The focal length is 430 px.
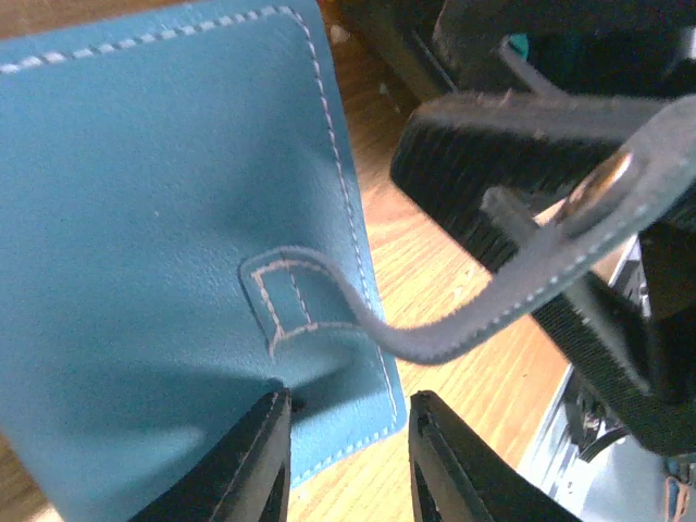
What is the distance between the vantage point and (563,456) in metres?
0.323

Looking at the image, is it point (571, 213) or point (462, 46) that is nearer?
point (571, 213)

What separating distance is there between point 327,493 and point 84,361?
102 mm

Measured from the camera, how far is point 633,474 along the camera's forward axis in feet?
1.604

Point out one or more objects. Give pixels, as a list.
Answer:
- strap (467, 321)

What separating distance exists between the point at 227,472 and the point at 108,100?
0.062 meters

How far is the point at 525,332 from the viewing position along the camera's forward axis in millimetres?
259

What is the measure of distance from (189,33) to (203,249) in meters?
0.038

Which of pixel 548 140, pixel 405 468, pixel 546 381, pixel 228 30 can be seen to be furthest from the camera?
pixel 546 381

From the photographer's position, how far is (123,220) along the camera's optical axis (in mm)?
75

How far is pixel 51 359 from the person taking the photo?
0.246 ft

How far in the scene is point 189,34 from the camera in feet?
0.237

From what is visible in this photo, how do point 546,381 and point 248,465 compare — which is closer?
point 248,465

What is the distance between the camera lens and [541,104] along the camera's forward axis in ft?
0.193

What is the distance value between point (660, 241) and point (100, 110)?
0.129 m

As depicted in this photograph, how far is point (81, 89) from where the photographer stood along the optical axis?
68 mm

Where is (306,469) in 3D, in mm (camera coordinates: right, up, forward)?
(-10, -52, 109)

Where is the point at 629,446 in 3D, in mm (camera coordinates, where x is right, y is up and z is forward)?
(310, -198, 462)
